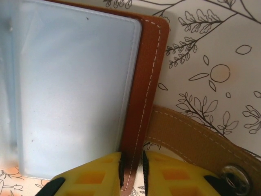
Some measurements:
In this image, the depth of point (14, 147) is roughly 3.8 in.
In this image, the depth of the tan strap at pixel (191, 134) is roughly 3.1 in.
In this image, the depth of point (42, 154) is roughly 3.6 in.
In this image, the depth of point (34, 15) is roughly 2.7 in.
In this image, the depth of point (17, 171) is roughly 4.4 in.
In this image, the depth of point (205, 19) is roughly 2.8 in.
